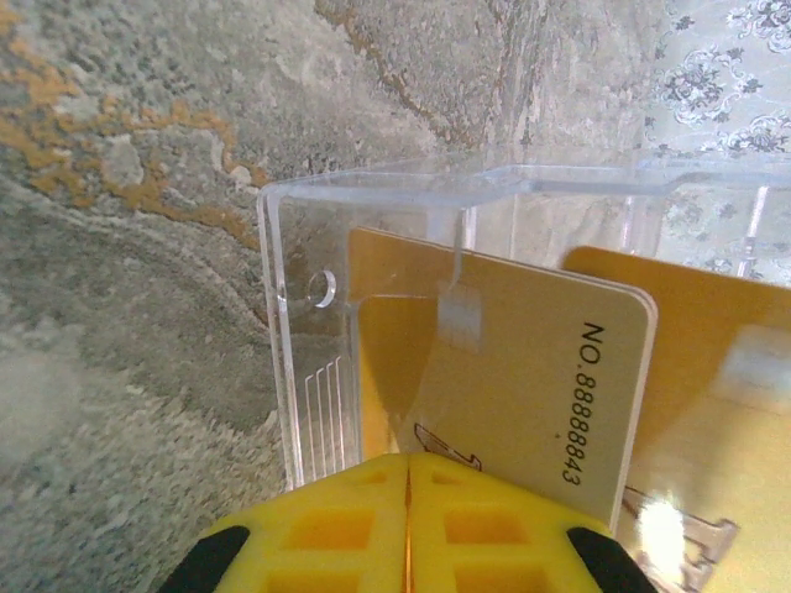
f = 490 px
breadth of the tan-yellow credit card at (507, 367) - 45 mm
